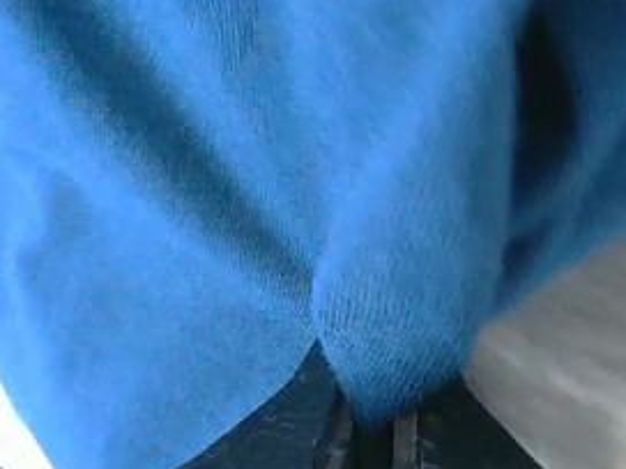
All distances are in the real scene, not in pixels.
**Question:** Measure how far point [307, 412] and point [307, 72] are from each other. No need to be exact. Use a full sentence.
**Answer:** A string stretched from point [307, 412] to point [307, 72] would measure 5 cm.

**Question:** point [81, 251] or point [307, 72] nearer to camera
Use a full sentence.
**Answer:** In the comparison between point [81, 251] and point [307, 72], the closer to the camera is point [307, 72].

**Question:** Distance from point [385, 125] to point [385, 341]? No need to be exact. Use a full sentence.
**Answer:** Point [385, 341] and point [385, 125] sit about 3 cm from each other.

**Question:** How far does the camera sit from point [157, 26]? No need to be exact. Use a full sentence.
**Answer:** The scene depth at point [157, 26] is 14 cm.

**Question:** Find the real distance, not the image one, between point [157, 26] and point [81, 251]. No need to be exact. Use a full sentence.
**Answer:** Going straight from point [157, 26] to point [81, 251] covers 6 cm.

